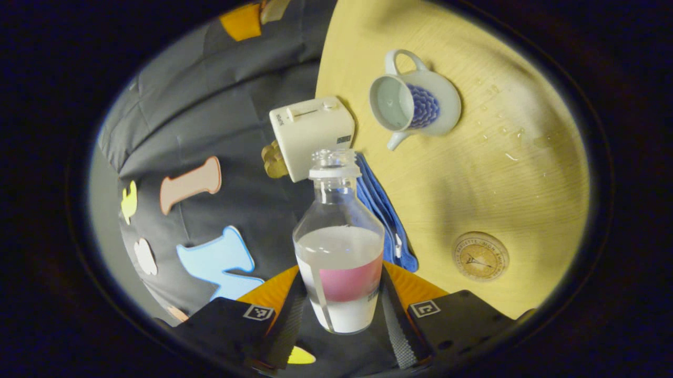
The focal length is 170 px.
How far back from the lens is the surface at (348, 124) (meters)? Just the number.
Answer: 0.315
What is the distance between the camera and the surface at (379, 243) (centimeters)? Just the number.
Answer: 9.8
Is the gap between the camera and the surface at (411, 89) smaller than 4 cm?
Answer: No
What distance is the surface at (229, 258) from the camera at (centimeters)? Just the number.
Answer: 39.7
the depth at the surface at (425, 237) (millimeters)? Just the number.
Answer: 264
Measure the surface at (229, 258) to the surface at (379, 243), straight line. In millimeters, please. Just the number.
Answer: 499
